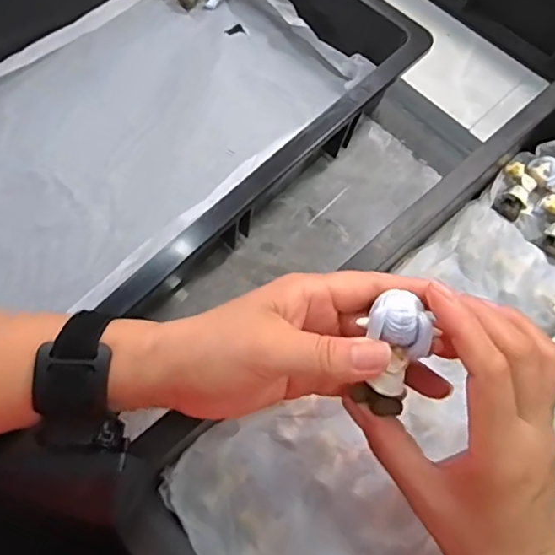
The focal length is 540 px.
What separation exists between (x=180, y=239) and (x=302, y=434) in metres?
0.155

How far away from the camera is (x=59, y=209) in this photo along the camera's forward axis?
439mm

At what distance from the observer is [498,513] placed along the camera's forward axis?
26.2cm

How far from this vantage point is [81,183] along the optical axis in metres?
0.450

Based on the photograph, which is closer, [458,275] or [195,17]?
[458,275]

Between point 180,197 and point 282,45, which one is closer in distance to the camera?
point 180,197

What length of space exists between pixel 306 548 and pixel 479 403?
172 mm

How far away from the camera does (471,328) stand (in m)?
0.247

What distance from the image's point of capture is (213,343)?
0.855 ft

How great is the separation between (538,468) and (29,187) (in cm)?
40.4

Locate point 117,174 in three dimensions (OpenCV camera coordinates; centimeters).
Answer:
(-13.9, -9.2, 45.5)

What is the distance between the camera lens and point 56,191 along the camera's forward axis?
0.445m

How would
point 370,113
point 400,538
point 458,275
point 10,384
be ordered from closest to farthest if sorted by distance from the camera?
point 10,384 → point 400,538 → point 458,275 → point 370,113

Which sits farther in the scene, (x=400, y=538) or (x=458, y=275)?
(x=458, y=275)

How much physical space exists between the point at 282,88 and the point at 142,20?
161mm

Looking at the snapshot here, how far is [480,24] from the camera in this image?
53.0 centimetres

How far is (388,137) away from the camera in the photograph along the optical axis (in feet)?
1.638

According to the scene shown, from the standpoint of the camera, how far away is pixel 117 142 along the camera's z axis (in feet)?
1.527

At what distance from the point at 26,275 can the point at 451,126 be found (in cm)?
40.1

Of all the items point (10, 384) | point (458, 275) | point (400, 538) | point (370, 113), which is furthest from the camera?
point (370, 113)

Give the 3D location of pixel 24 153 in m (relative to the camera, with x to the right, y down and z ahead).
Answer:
(-0.223, -0.111, 0.457)

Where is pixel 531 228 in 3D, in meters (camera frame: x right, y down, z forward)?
(0.207, -0.045, 0.454)

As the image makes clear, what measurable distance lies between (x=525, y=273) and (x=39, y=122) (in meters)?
0.432
